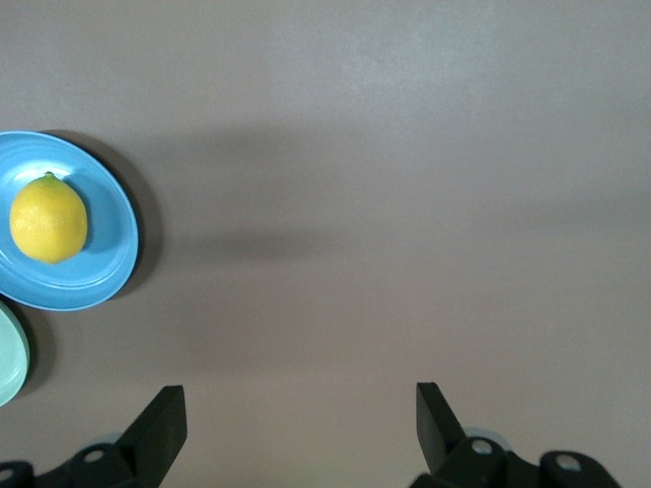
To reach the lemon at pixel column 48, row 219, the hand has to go left.
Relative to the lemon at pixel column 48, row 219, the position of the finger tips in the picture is lower.
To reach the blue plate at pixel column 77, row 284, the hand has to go left.
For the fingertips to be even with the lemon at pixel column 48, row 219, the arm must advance 21.8 centimeters.
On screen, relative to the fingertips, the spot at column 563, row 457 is lower.
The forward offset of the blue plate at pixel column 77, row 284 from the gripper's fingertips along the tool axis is 28.5 centimeters.
